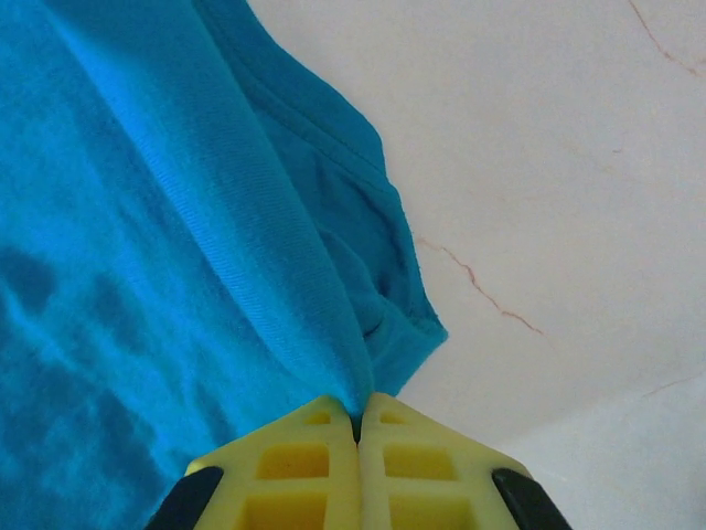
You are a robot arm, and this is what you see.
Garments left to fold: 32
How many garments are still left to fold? There are 32 garments left to fold.
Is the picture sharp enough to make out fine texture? Yes, it's fairly sharp.
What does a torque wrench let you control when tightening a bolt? How much torque is applied
please estimate depth for pixel 491,385
I need it in cm. A rough figure will do. 18 centimeters.
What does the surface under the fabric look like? It is a pale, smooth surface with thin reddish-brown vein-like lines.
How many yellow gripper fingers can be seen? There are two yellow gripper fingers.
